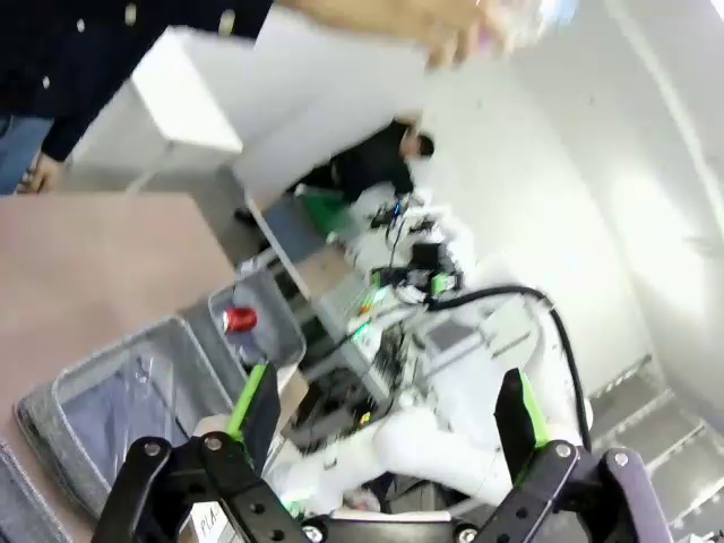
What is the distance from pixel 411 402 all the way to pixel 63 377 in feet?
5.746

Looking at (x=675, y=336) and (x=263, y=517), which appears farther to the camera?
(x=675, y=336)

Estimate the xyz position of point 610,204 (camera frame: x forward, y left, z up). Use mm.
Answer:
(2832, -1986, 586)

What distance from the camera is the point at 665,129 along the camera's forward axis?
1.844m

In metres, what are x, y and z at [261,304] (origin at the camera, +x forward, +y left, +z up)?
(0.932, 0.232, -0.063)

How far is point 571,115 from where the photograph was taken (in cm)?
269.5

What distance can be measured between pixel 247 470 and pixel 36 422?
0.419 metres

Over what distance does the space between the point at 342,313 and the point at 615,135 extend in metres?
2.202

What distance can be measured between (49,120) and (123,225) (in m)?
0.266

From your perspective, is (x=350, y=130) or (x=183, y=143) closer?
(x=183, y=143)

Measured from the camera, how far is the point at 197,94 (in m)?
1.455

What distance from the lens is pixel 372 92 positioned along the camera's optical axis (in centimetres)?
306.4

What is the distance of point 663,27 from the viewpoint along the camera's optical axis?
1.413 meters

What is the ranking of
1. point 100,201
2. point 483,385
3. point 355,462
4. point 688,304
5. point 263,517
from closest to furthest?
point 263,517 < point 100,201 < point 355,462 < point 483,385 < point 688,304

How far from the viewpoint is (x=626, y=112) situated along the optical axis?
6.893ft

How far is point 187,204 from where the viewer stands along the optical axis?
981mm

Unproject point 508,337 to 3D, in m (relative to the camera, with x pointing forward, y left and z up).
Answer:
(3.140, -1.180, -0.484)

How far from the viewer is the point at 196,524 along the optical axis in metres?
0.410

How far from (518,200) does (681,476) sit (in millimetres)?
2535

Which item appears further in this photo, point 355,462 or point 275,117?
point 275,117

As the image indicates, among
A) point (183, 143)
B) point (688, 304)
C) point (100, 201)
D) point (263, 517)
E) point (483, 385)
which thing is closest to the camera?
point (263, 517)

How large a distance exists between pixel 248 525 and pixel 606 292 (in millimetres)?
3767

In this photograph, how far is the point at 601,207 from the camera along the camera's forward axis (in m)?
2.996
